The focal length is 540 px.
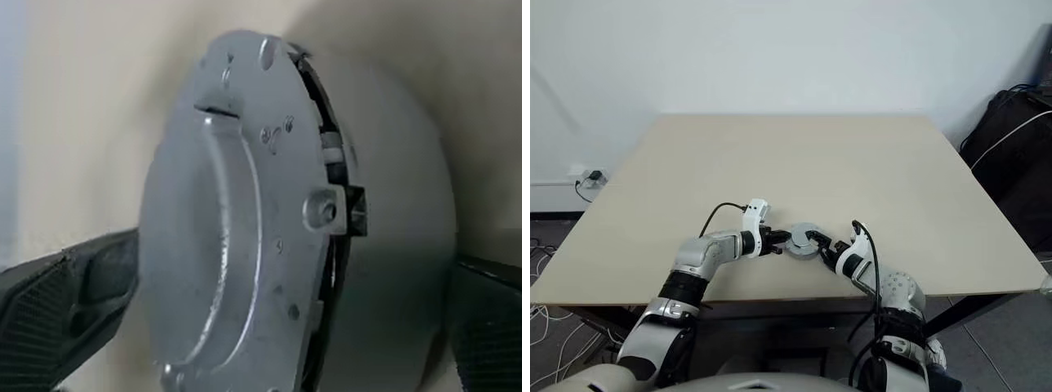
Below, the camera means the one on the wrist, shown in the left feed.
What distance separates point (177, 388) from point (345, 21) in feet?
0.33

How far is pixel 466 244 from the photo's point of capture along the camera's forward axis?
11.1 centimetres

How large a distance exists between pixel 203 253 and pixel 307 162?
0.04m

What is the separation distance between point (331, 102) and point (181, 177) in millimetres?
45

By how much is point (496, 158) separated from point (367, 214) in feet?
0.12

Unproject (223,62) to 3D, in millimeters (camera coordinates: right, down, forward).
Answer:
(-8, -28, 114)

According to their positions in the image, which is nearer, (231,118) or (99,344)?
(231,118)

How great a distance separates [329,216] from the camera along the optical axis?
81mm

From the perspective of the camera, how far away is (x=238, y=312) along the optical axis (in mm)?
102

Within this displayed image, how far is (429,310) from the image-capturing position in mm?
94

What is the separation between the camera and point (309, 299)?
0.08 meters

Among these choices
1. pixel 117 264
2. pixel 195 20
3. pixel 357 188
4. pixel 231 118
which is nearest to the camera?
pixel 357 188

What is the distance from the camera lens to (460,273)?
9.0cm

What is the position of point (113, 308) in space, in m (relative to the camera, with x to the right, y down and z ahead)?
(-0.043, 0.033, 0.154)

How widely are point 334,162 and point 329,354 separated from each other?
0.097ft

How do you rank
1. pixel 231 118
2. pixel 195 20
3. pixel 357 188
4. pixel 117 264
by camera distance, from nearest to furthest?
1. pixel 357 188
2. pixel 231 118
3. pixel 117 264
4. pixel 195 20

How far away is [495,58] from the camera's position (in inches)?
4.28

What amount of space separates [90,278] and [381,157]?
9.0 cm

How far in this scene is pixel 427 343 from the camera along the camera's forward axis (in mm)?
96

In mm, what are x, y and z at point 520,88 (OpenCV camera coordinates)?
(46, -19, 104)

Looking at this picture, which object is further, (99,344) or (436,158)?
(99,344)

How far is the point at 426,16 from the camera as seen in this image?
0.12 meters
